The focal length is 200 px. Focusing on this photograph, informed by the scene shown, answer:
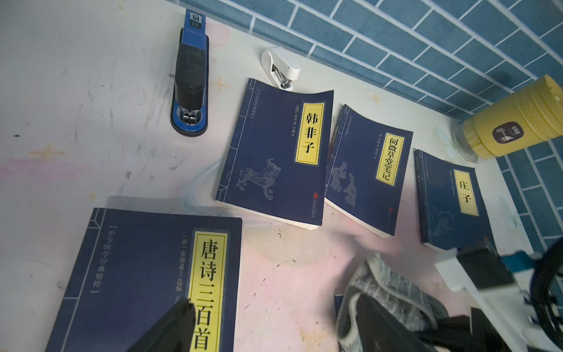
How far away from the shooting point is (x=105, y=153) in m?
0.198

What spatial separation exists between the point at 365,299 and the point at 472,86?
64.7cm

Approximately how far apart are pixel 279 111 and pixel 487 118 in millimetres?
482

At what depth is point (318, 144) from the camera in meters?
0.267

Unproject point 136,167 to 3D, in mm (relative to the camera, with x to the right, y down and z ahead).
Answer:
(-144, -20, 205)

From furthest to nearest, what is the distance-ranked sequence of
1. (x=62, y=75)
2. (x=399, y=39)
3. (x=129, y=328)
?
(x=399, y=39), (x=62, y=75), (x=129, y=328)

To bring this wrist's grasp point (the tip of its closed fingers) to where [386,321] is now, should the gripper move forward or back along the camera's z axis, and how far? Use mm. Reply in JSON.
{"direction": "back", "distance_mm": 24}

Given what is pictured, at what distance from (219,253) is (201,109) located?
0.166m

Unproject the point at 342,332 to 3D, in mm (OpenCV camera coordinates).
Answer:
(75, 150, 219)

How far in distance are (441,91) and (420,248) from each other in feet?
1.287

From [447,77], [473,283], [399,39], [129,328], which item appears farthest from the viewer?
[447,77]

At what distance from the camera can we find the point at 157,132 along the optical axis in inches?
8.78

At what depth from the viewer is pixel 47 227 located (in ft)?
0.545

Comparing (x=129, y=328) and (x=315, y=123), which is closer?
(x=129, y=328)

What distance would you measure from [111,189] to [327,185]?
24.9 cm

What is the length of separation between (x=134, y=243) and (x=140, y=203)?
44 mm

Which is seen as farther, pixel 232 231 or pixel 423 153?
pixel 423 153

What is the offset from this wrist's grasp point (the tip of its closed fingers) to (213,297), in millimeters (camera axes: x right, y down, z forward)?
(-51, 33, 65)

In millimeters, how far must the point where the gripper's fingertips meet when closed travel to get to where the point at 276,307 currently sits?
141

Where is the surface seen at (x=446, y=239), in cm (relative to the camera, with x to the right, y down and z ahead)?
(29.6, 8.3, 33.9)

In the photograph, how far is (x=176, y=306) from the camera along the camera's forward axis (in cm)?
8.6

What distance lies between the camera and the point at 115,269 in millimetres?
160

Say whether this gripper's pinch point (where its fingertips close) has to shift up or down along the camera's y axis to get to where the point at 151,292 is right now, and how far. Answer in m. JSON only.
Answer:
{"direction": "down", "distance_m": 0.029}

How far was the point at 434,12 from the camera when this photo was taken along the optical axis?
1.093ft

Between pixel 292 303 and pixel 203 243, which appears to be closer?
pixel 203 243

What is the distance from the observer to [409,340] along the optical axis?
6.3 centimetres

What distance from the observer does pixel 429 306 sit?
0.736 feet
